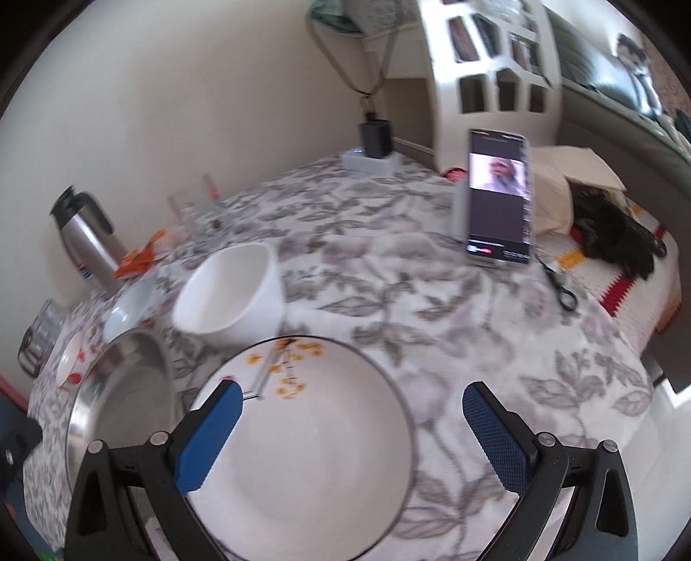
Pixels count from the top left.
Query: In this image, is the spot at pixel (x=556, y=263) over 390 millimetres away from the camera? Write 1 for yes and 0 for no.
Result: 0
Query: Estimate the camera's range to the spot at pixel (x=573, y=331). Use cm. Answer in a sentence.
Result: The camera is separated from the spot at pixel (x=573, y=331) by 17.7 centimetres.
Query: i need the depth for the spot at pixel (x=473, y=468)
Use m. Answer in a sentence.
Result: The camera is separated from the spot at pixel (x=473, y=468) by 0.140 metres.
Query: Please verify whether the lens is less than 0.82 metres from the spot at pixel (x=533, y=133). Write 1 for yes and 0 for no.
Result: 1
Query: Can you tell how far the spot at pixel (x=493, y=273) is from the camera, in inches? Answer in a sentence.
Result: Looking through the camera, the spot at pixel (x=493, y=273) is about 9.2 inches away.
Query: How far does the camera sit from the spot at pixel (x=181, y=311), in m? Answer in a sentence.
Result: From where the picture was taken, the spot at pixel (x=181, y=311) is about 0.221 metres away.
